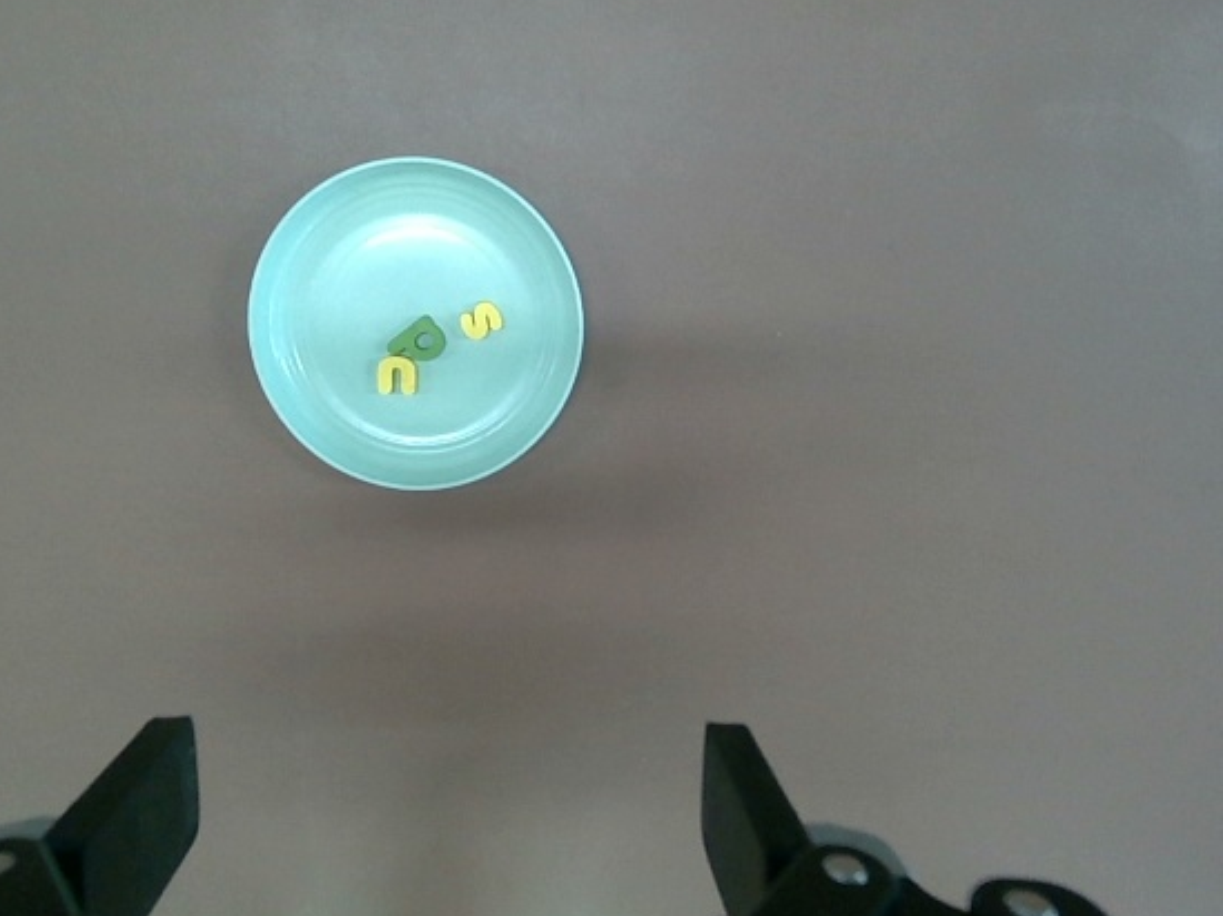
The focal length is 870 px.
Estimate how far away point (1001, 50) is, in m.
0.50
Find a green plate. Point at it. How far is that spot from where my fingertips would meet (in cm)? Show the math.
Where the fingertips would meet: at (458, 745), depth: about 16.4 cm
Green plate: at (312, 250), depth: about 51.6 cm
Forward = object depth - fingertip depth = 51.6 - 16.4 = 35.2 cm
Right of the fingertips: about -11.1 cm
Down from the fingertips: about -16.8 cm
Straight-line distance = sqrt(forward^2 + right^2 + down^2) = sqrt(35.2^2 + (-11.1)^2 + (-16.8)^2) = 40.6 cm
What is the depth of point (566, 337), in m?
0.52
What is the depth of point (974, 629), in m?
0.59
